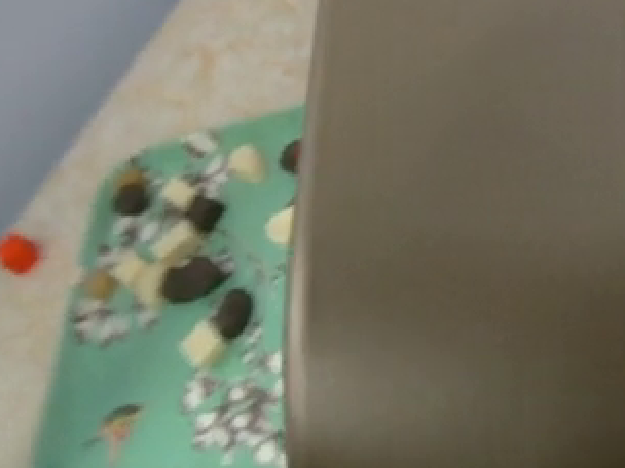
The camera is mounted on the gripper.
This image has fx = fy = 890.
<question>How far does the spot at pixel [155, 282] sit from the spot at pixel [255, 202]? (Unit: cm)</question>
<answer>I'd say 10 cm.</answer>
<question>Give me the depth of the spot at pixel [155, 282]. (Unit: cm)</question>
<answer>Depth: 74 cm.</answer>
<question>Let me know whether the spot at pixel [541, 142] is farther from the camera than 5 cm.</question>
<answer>yes</answer>
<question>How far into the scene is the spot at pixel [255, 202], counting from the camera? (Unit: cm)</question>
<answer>Approximately 73 cm.</answer>
